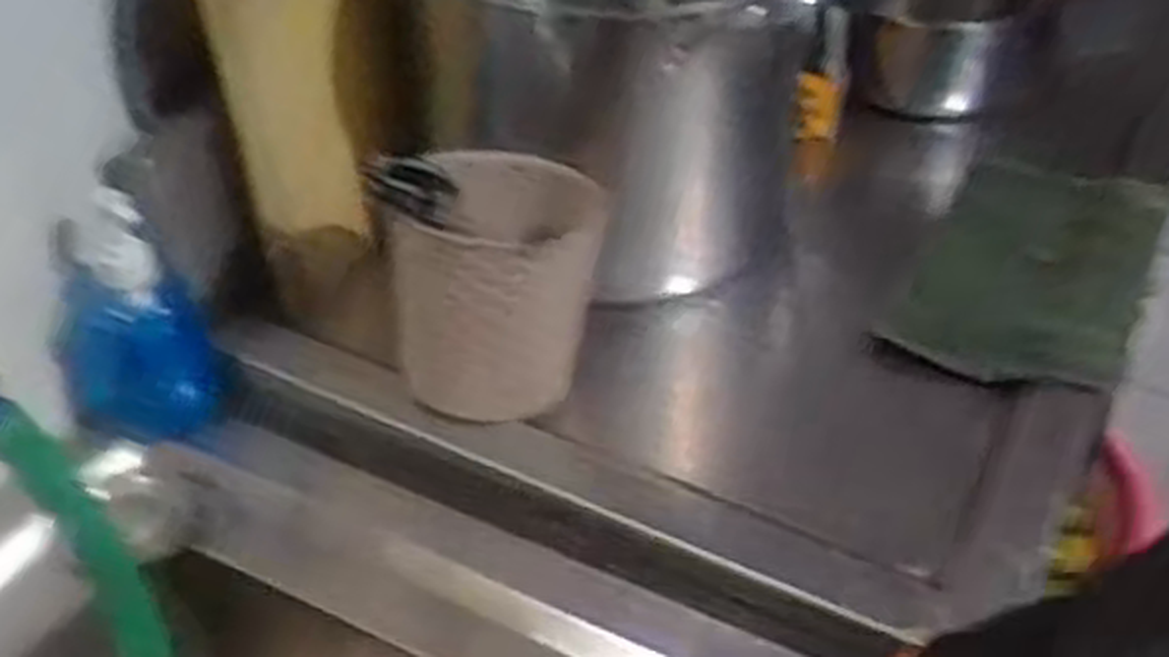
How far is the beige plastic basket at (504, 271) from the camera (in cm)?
83.2
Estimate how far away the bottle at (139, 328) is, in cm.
81.8
